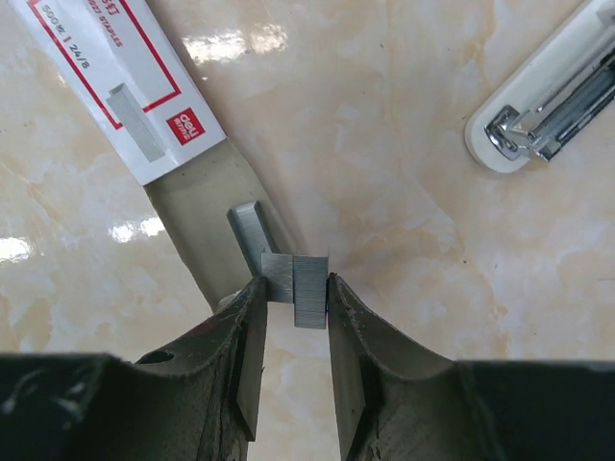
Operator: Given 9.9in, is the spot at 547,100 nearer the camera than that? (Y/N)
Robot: Y
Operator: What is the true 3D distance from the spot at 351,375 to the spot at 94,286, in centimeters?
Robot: 13.9cm
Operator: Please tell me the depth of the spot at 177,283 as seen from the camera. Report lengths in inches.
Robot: 6.8in
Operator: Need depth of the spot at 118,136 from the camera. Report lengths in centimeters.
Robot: 13.0cm
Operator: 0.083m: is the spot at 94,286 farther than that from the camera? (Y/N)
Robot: Y
